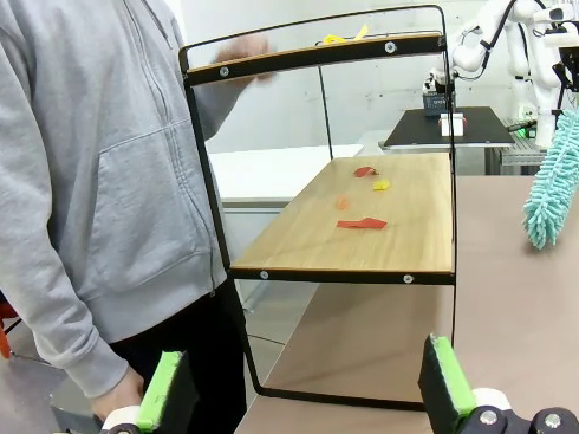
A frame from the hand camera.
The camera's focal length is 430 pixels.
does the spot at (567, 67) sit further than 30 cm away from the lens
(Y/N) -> Y
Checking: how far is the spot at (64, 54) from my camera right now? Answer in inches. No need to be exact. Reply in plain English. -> Looking through the camera, the spot at (64, 54) is about 17 in away.
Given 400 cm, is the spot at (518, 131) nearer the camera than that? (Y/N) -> Y
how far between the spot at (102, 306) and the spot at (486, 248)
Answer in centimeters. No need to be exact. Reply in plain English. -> A string stretched from the spot at (102, 306) to the spot at (486, 248) would measure 60 cm.
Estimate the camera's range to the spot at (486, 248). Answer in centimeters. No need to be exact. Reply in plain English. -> The z-distance from the camera to the spot at (486, 248) is 67 cm.
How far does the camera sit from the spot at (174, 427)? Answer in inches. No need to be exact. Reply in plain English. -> Along the camera's viewing axis, the spot at (174, 427) is 5 in out.
